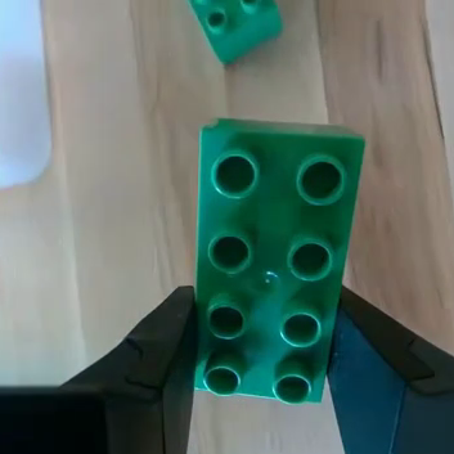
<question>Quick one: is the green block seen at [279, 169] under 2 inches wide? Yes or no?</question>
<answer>yes</answer>
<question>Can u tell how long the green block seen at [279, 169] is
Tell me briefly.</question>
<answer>2.4 inches or so.</answer>
